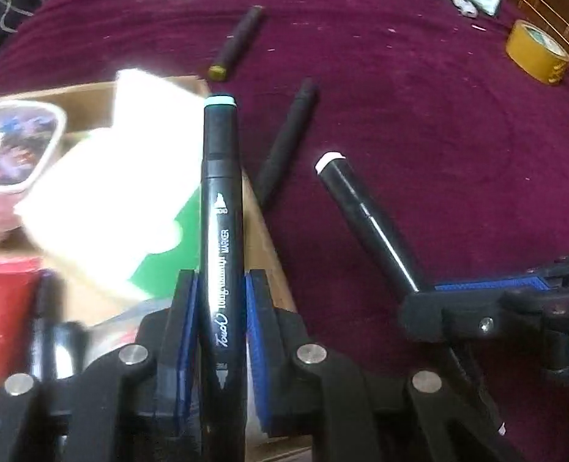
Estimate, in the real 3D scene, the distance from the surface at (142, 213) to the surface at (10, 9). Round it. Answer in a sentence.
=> A straight line from the surface at (142, 213) to the surface at (10, 9) would be 130 cm long.
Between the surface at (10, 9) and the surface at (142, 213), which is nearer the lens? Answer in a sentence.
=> In this photo, of the surface at (142, 213) and the surface at (10, 9), the one closer to the camera is the surface at (142, 213).
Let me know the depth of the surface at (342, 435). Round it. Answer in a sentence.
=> The picture puts the surface at (342, 435) at a depth of 6 cm.
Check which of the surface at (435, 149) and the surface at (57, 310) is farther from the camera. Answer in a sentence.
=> Between the surface at (435, 149) and the surface at (57, 310), the more distant from the lens is the surface at (435, 149).
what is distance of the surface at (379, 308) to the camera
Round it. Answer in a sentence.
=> The distance between the lens and the surface at (379, 308) is 23 cm.
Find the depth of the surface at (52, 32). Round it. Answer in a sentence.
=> The surface at (52, 32) has a depth from the camera of 32 cm.
